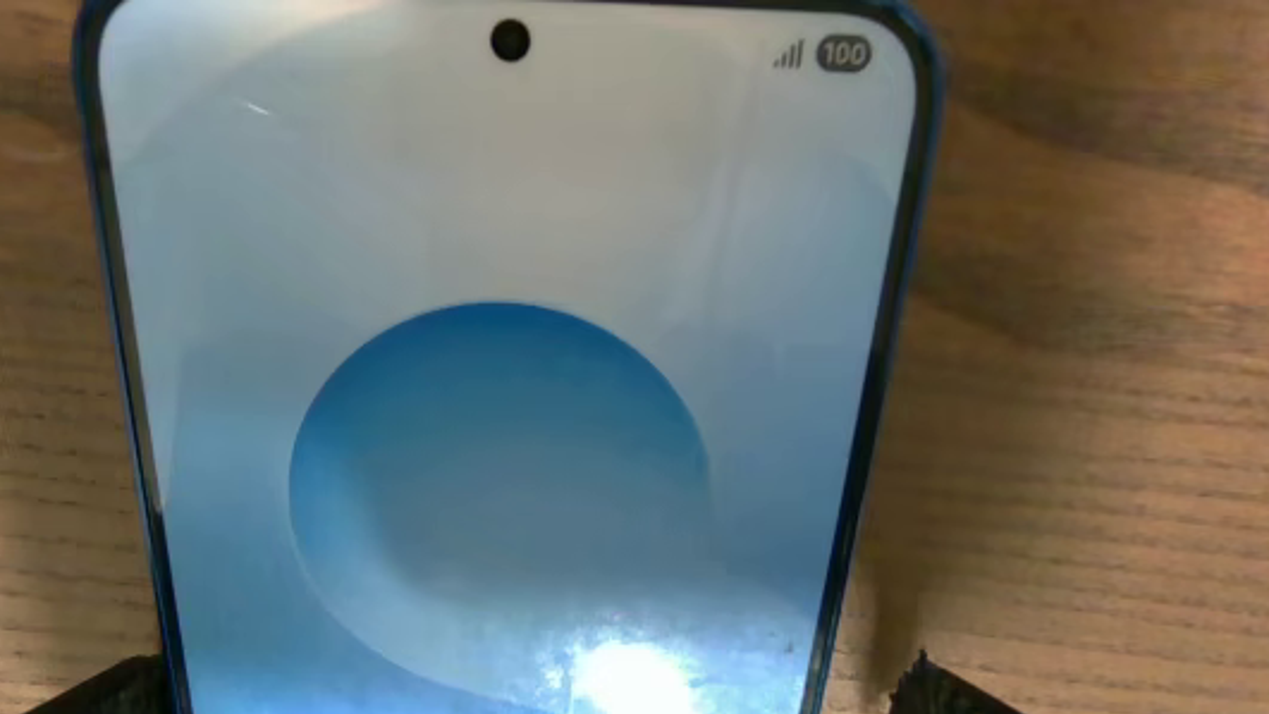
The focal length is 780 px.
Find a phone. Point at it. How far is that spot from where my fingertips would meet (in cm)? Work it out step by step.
Where the fingertips would meet: at (533, 705), depth ≈ 9.5 cm
Phone: at (505, 228), depth ≈ 7.4 cm
Ahead = object depth - fingertip depth = 7.4 - 9.5 = -2.1 cm
Right of the fingertips ≈ -0.2 cm
Down from the fingertips ≈ -5.3 cm
Straight-line distance = √(ahead² + right² + down²) = √((-2.1)² + (-0.2)² + (-5.3)²) = 5.7 cm
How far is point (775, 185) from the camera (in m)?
0.074
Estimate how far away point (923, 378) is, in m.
0.087
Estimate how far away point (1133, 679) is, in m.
0.102
